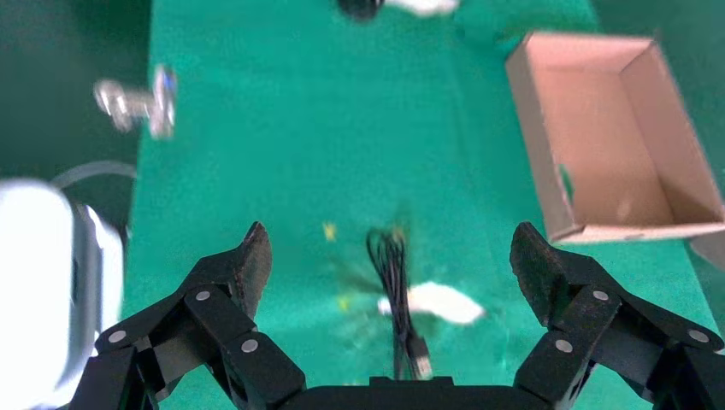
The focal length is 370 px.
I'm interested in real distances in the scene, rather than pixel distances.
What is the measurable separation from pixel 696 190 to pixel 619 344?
46.7 cm

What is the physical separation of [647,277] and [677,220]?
0.297 feet

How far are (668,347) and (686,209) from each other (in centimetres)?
47.0

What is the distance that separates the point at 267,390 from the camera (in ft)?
0.231

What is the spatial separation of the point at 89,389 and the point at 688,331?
13.2 centimetres

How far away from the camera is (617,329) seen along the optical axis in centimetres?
9.7

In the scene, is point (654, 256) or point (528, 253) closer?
point (528, 253)

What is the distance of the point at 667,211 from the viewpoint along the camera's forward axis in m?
0.451

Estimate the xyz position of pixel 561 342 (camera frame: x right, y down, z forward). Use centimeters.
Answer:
(4.3, 2.9, 8.1)

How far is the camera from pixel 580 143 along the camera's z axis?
0.453 metres

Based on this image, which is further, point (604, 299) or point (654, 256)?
point (654, 256)

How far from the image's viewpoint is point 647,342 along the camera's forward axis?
0.091 meters

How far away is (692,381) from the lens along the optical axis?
79mm

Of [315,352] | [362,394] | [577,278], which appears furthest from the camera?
[315,352]

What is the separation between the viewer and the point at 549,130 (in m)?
0.408

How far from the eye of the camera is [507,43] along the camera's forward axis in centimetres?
48.7

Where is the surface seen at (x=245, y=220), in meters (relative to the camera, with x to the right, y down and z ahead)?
(-0.112, 0.011, 0.350)

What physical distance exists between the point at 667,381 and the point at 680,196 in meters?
0.473

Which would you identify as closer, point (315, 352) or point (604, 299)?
point (604, 299)

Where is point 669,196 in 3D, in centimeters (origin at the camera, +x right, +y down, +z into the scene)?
(37.4, -1.5, 45.5)

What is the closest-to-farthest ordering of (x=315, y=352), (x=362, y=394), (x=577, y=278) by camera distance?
(x=362, y=394)
(x=577, y=278)
(x=315, y=352)

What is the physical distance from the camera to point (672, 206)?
17.76 inches

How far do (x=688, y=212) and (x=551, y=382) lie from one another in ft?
1.653
